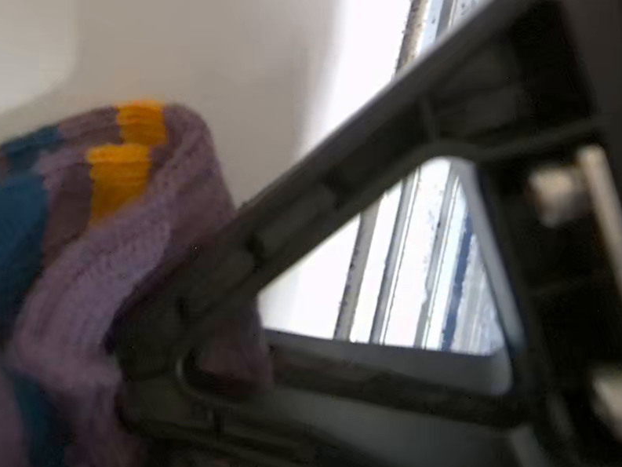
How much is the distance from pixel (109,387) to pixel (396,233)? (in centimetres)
Straight-line distance, pixel (109,387) to pixel (396,233): 11.4 cm.
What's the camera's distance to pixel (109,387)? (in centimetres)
The distance between the lens and pixel (109,387) is 7.7 cm.
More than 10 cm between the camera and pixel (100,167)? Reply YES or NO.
NO
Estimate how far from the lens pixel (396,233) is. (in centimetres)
The depth at pixel (396,233) is 17.4 cm.
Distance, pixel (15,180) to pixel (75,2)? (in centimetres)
The direct distance between pixel (15,180) and pixel (75,2) works out to 3.0 cm.
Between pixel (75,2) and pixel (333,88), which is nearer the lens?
Between pixel (333,88) and pixel (75,2), the one that comes first in depth is pixel (75,2).
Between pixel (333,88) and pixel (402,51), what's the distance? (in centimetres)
The straight-line distance between pixel (333,88) and pixel (402,51) is 4.1 cm.
